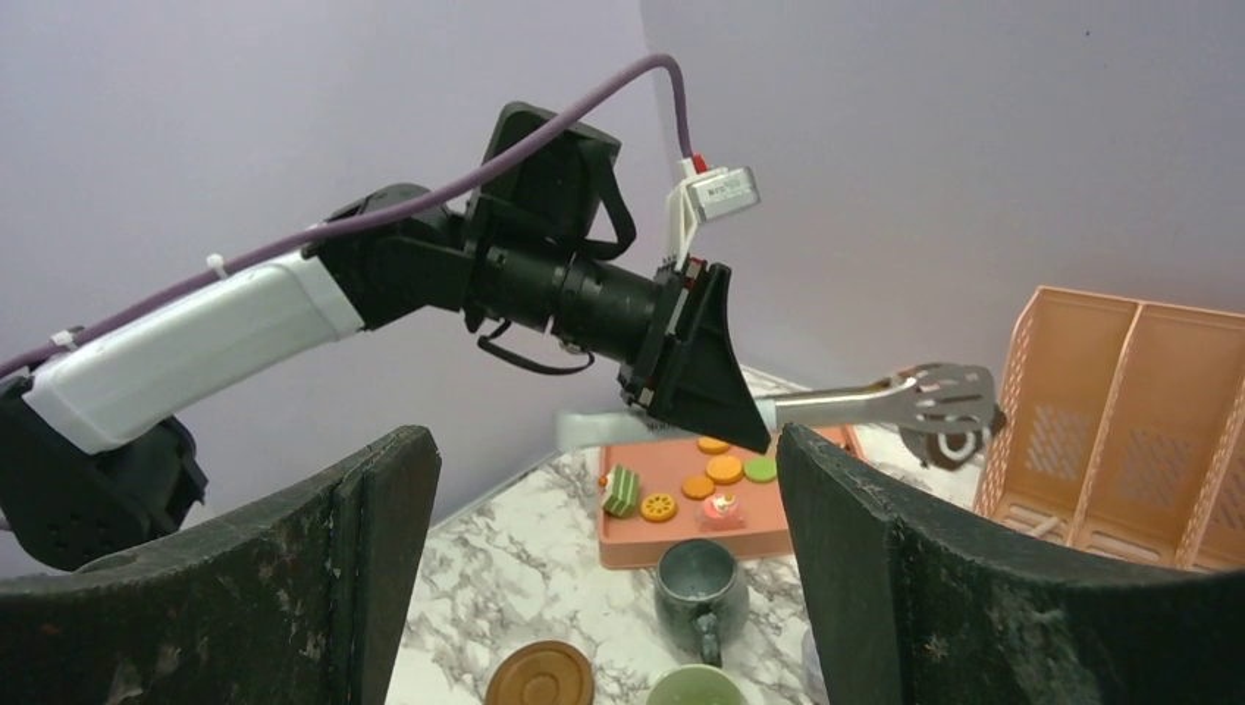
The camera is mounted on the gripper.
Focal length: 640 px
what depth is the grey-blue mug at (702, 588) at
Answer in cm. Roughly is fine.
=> Around 64 centimetres.
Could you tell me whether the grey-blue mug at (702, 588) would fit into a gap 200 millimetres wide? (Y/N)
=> Y.
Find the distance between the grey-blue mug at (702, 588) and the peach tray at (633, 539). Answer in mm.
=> Around 127 millimetres.
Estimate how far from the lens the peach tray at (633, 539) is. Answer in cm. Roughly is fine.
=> Around 74 centimetres.
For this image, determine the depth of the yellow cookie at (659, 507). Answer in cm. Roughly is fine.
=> Around 79 centimetres.
